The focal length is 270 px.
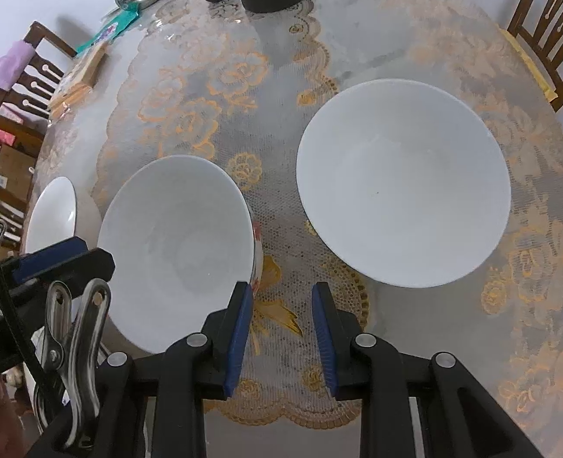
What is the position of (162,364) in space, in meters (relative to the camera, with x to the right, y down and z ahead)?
(-0.035, 0.040, 0.065)

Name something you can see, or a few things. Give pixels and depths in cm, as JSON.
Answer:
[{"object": "wide white bowl", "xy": [403, 181], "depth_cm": 16.1}]

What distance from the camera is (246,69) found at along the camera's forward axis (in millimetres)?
253

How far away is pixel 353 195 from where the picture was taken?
0.513 ft

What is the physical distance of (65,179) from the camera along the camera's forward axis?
7.90 inches

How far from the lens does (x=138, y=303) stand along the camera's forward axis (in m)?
0.163

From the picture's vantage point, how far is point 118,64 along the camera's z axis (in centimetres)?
34.3

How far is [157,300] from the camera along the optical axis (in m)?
0.167

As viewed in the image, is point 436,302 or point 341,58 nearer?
point 436,302

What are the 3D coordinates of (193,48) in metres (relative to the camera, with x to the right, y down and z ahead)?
(-0.121, -0.244, 0.289)

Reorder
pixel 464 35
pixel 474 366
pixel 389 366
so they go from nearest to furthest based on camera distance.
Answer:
pixel 389 366
pixel 474 366
pixel 464 35

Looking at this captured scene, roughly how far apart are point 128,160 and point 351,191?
0.821 ft

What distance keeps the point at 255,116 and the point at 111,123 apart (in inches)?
8.83

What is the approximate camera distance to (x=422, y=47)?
0.689ft

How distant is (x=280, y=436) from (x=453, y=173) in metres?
0.228

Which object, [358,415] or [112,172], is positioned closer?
[358,415]

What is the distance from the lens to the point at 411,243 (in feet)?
0.461

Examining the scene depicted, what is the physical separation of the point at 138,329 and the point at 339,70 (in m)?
0.277
